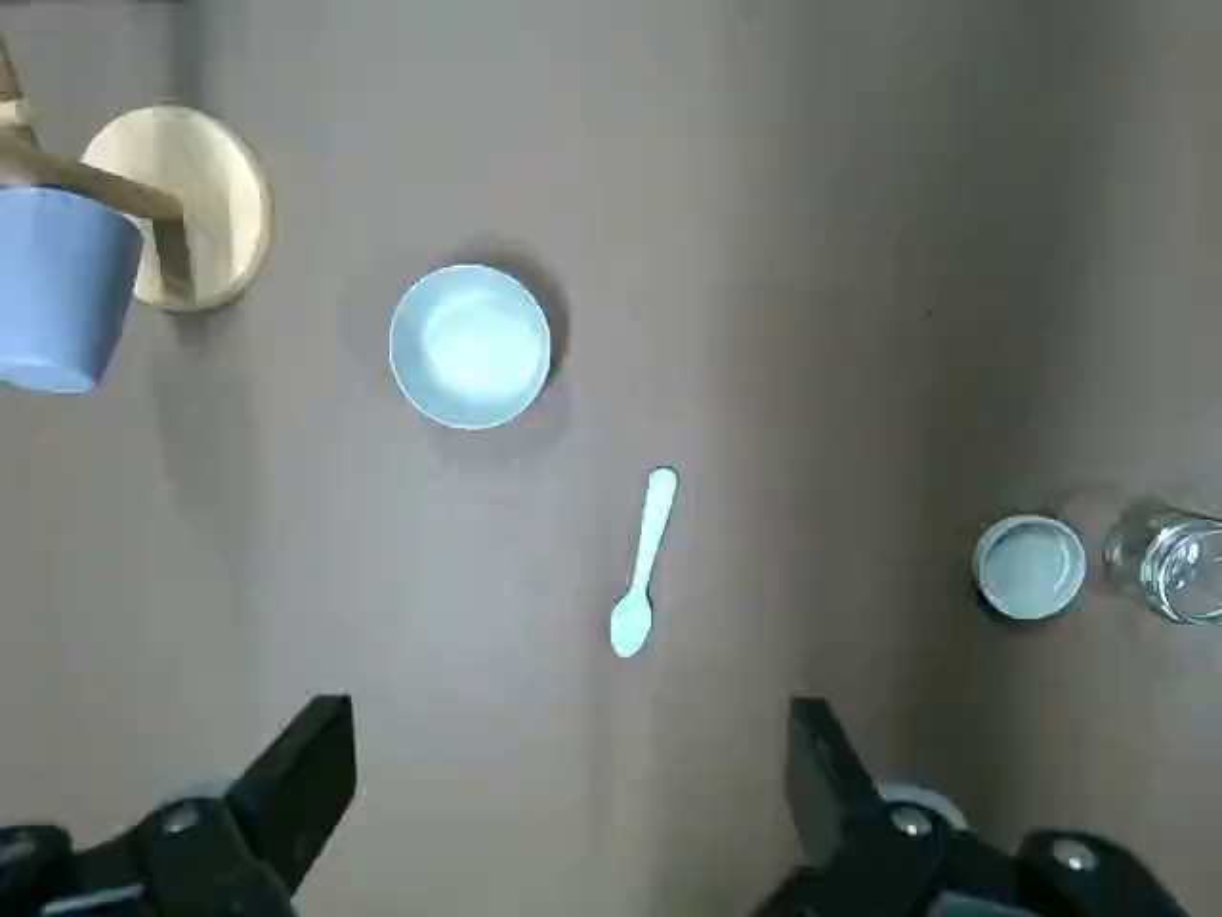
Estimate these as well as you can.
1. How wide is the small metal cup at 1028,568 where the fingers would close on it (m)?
~0.092 m
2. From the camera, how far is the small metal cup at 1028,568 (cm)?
~59.7 cm
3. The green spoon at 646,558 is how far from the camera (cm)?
~60.9 cm
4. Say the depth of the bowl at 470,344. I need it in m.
~0.580 m
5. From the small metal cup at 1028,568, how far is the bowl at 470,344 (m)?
~0.483 m
